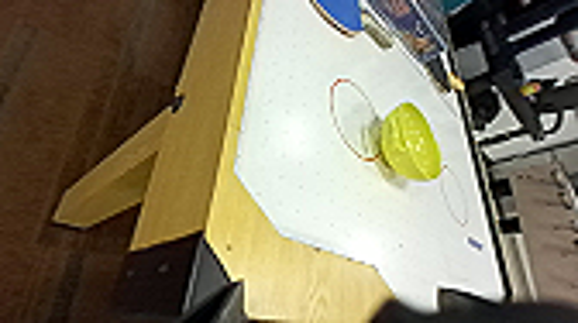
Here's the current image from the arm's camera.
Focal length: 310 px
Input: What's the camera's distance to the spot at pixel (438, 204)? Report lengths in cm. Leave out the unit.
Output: 57.3
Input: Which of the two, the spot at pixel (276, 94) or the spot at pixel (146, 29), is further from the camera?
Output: spot at pixel (146, 29)
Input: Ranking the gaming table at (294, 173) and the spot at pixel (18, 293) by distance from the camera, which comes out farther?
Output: spot at pixel (18, 293)
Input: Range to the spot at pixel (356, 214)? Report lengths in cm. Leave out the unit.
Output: 37.6
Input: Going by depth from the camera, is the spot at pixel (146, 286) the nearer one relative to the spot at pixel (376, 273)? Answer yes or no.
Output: Yes
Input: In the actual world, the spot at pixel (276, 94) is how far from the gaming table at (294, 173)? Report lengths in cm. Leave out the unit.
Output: 8.9
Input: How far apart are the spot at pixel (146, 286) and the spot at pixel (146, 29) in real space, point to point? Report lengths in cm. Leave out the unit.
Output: 121.3
